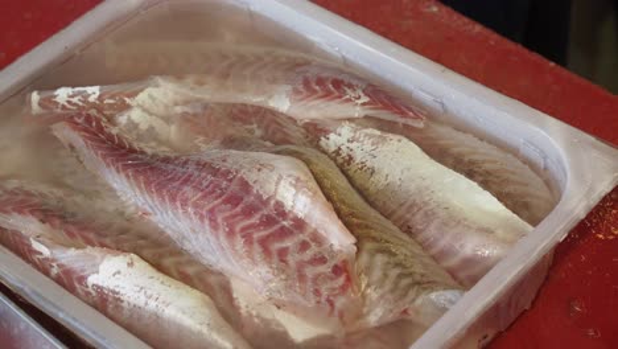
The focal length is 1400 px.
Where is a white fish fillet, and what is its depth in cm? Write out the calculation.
Pixel: (243, 85)
Opposite edges: (32, 93), (423, 116)
Span in the image = sqrt((423 - 32)^2 + (116 - 93)^2) = 392 px
Physical span ≈ 25.0 cm
Depth = focal length * physical span / span in the image = 1400 * 25.0 / 392 = 89.3 cm
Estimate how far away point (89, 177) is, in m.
0.85
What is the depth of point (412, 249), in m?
0.79
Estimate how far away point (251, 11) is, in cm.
94.9
